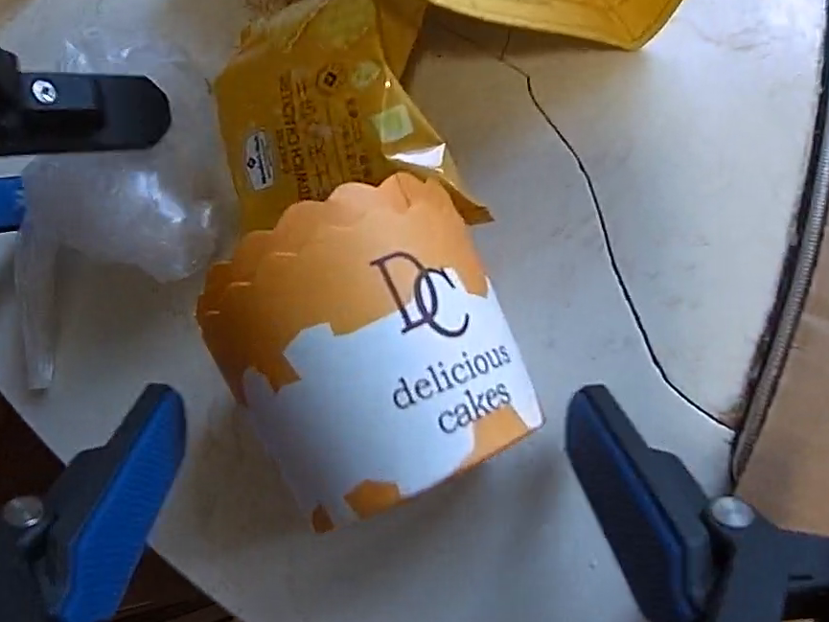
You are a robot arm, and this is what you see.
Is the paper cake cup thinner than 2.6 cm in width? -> No.
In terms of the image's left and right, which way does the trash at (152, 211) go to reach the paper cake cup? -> Right.
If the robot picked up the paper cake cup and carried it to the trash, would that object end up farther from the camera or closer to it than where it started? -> Farther.
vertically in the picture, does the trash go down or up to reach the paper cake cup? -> Down.
